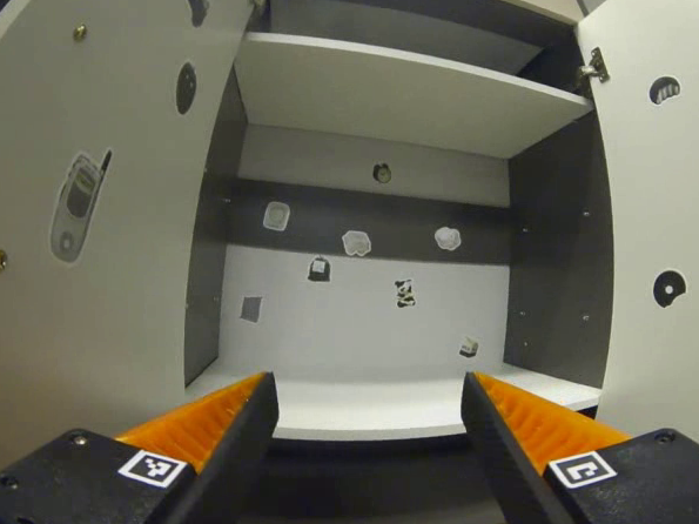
How far does the camera sit from the cabinet at (396, 88)? Use cm. Round it. Leave out the unit.

43

is the spot at pixel (273, 360) closer than 100 cm to the camera

Yes.

Say the depth of the spot at pixel (649, 192). Use cm. Round it. Leave out the unit.

30

From where this photo was taken, how far away is the spot at pixel (398, 55)? Use cm. Round it. Leave out the unit.

36

Work out how far the spot at pixel (404, 410) is from the camera's viewpoint. Use cm. Round it. Leave out the unit.

38

Which is closest to the camera between the spot at pixel (87, 193) and the spot at pixel (327, 219)?

spot at pixel (87, 193)

